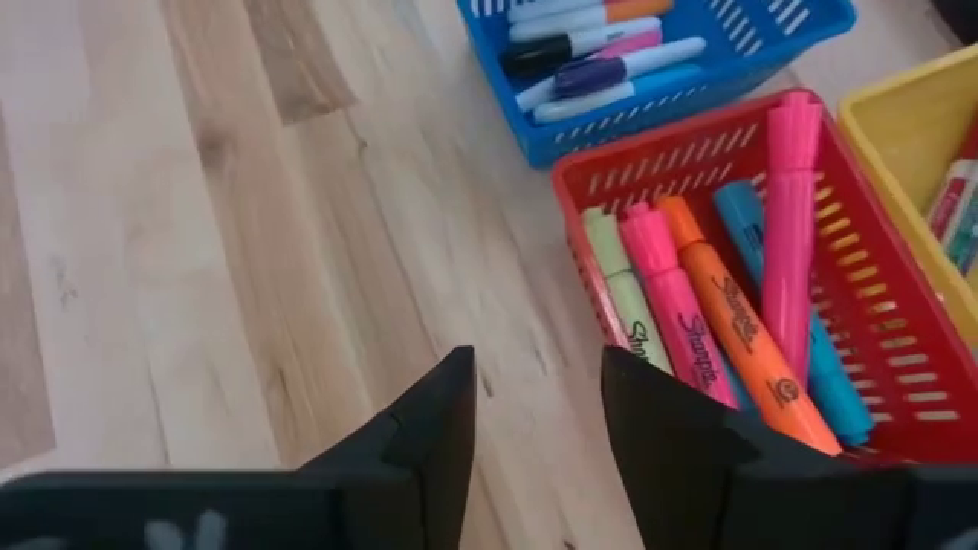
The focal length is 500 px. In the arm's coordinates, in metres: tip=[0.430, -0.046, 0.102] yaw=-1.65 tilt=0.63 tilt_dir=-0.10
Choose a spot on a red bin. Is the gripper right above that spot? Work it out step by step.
Red bin: pixel (856, 182)
Where the gripper would land: (511, 389)
Offset right in the picture ≈ 0.128 m
Offset up in the picture ≈ 0.073 m
Picture right, in the arm's axes = (cos(yaw), sin(yaw)) = (cos(-1.65), sin(-1.65)) = (-0.079, -0.997)
Picture up, in the arm's axes = (-sin(yaw), cos(yaw)) = (0.997, -0.079)
Move = offset right · picture right + offset up · picture up = 0.128 · (-0.079, -0.997) + 0.073 · (0.997, -0.079) = (0.063, -0.133) m
Target = tip + move = (0.430, -0.046) + (0.063, -0.133) = (0.493, -0.179) m
Length of the move = √(0.063² + (-0.133)²) = 0.147 m
Lined up (within 0.02 m)? 0.147 ≥ 0.02, so no
